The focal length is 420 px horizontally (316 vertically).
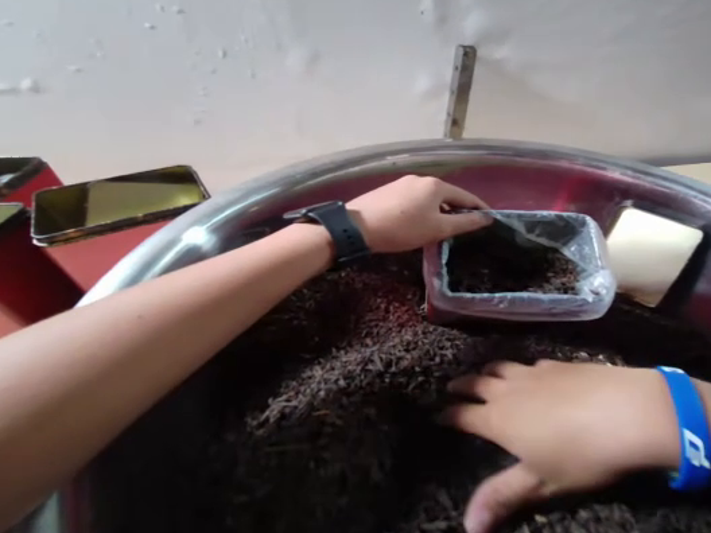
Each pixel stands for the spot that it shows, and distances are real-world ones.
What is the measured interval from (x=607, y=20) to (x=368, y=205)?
57.4cm

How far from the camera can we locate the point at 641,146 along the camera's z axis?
2.353 feet

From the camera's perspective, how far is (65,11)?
443 mm

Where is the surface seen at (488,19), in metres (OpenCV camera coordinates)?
(0.168, -0.425, 0.452)

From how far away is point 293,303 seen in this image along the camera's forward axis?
18.33 inches

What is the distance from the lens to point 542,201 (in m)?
0.482

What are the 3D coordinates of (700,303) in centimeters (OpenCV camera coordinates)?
(35.6, 5.6, 40.2)

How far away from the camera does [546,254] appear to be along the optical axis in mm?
350

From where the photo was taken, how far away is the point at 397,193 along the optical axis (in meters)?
0.305

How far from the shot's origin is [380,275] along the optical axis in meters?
0.507

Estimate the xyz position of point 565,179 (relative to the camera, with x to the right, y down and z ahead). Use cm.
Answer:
(24.6, -13.1, 44.7)

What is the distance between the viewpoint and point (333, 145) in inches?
23.80

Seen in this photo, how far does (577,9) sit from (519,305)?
562mm

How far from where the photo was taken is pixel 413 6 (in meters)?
0.432
